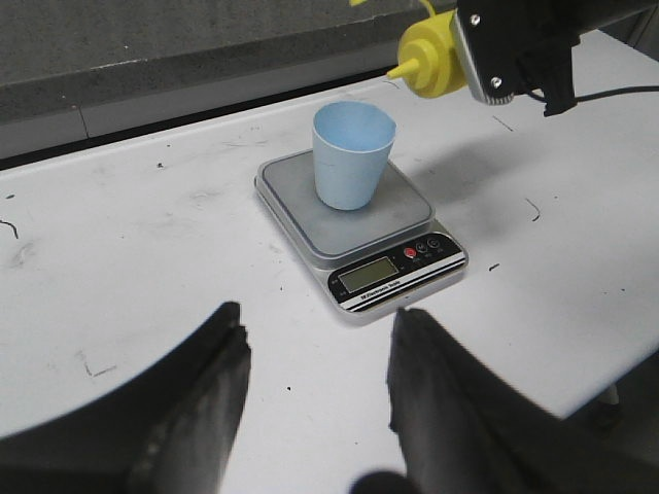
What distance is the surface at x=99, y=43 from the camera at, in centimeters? 55.0
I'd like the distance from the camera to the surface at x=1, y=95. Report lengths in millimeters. 485
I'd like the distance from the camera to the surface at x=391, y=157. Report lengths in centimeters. 61.4
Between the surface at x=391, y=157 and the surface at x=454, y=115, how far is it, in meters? 0.140
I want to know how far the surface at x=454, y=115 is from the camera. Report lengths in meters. 0.692
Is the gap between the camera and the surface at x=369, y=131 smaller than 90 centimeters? Yep.
